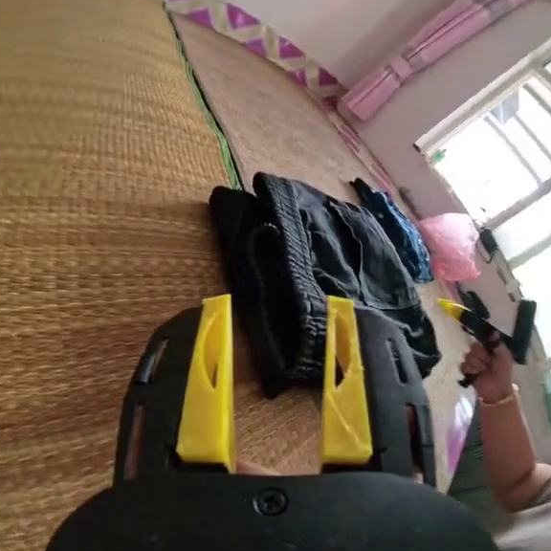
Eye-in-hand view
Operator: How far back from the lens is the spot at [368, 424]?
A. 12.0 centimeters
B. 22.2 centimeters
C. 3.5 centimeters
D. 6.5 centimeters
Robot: D
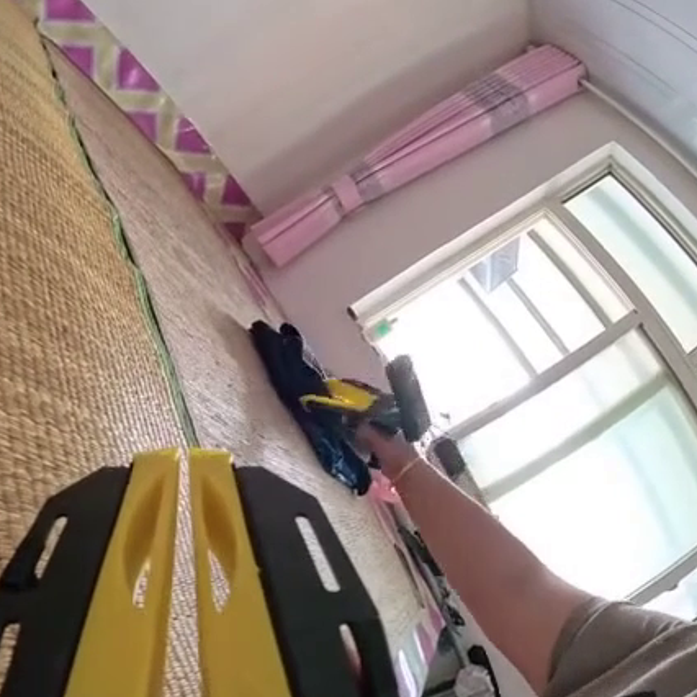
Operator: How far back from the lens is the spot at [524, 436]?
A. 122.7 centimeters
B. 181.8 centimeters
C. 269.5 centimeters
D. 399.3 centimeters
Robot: C
